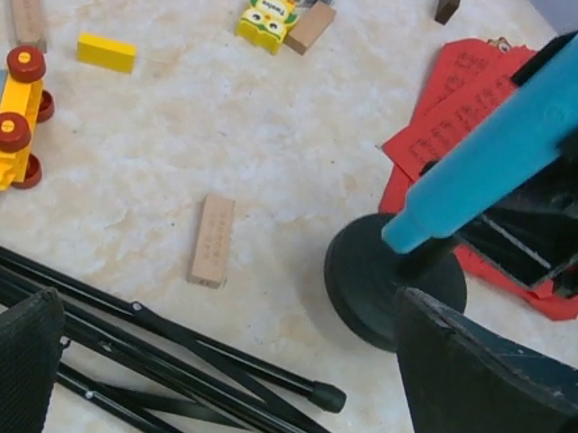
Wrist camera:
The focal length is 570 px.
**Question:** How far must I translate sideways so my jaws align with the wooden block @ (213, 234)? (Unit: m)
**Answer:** left 0.012

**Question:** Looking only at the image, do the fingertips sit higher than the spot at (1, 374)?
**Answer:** yes

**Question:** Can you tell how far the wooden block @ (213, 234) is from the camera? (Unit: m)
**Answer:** 0.445

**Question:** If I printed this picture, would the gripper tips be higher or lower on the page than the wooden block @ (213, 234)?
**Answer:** lower

